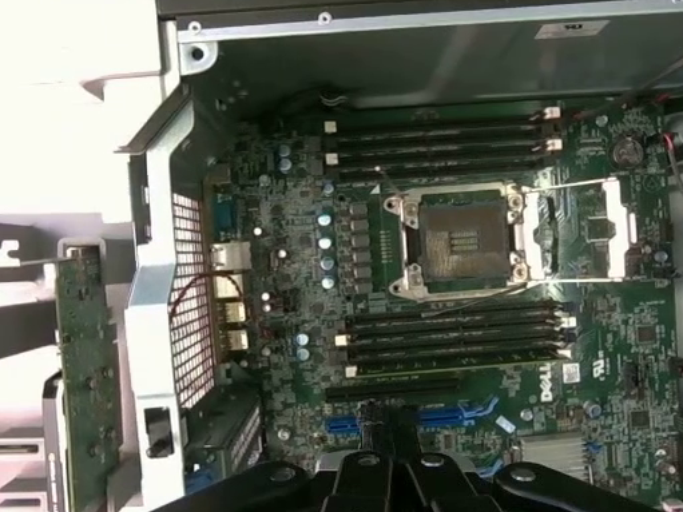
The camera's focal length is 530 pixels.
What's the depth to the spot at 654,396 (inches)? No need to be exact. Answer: About 14 in.
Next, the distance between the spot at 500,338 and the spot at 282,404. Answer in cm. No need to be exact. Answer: About 15 cm.
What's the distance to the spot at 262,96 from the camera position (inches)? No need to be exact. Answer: About 12 in.
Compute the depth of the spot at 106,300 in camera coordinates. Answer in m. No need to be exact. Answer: About 0.34 m.
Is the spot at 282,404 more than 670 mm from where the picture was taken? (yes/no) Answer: No.
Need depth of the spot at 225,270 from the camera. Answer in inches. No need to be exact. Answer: About 13 in.
